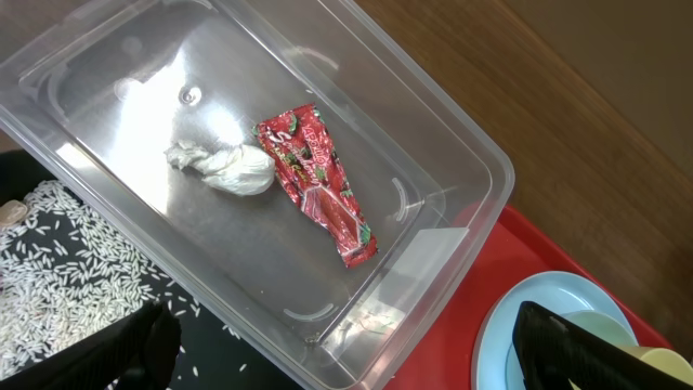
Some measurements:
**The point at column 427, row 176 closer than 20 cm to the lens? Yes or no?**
no

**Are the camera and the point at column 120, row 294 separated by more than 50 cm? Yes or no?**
no

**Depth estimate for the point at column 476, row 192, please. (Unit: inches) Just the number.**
9.8

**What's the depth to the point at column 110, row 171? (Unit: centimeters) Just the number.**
25.7

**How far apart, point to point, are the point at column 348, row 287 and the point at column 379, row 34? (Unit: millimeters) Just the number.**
189

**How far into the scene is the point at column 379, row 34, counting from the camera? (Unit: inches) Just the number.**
8.8

